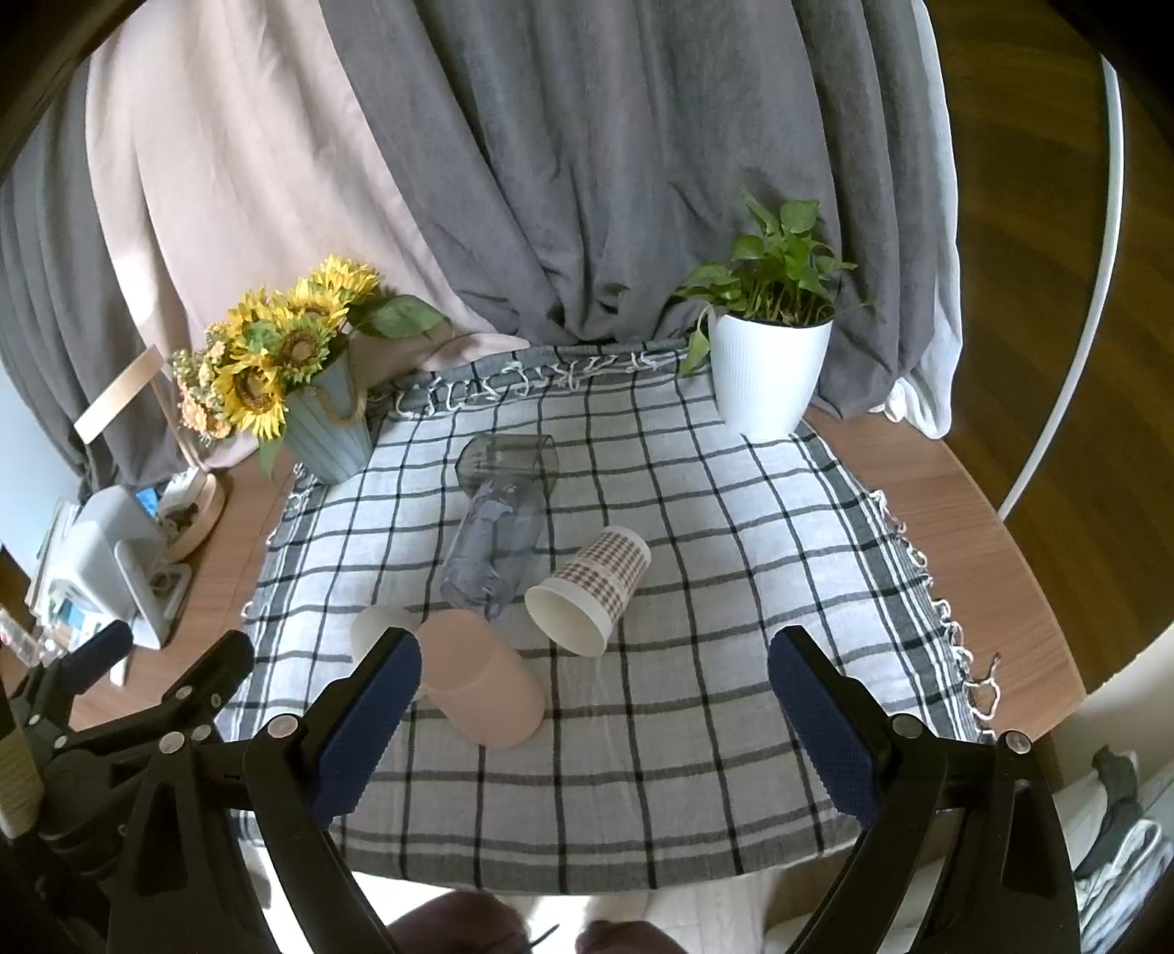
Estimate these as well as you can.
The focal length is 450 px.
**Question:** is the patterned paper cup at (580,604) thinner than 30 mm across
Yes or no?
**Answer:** no

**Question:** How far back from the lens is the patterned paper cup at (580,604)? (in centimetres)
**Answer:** about 30.8 cm

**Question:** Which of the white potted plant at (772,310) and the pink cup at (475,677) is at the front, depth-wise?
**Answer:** the pink cup

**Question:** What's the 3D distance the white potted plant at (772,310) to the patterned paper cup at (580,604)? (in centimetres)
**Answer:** about 37.1 cm

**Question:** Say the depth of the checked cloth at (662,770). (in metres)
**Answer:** about 0.279 m

